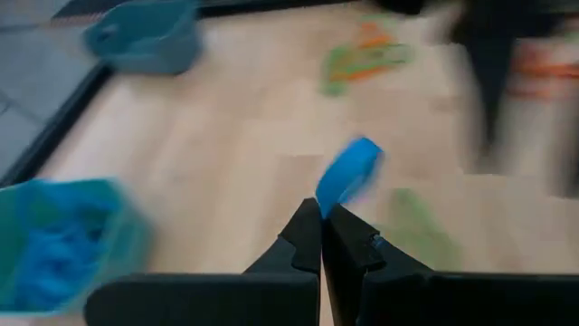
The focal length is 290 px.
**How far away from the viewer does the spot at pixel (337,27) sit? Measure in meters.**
It's roughly 0.407 m from the lens.

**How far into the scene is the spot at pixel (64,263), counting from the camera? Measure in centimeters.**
Maybe 23.6 cm.

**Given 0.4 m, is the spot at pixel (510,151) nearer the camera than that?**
yes

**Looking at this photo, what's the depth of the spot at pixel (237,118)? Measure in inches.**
I'd say 13.6 in.

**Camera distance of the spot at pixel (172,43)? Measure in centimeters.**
That's 38.0 cm.

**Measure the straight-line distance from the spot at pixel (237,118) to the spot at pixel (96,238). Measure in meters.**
0.184 m

